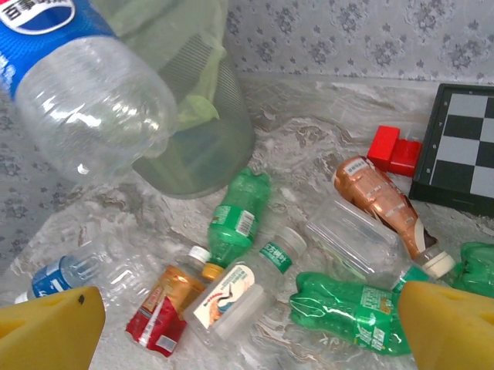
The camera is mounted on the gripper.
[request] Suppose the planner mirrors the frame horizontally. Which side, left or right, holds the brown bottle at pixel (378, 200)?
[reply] left
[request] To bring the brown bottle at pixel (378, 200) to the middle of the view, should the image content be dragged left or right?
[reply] left
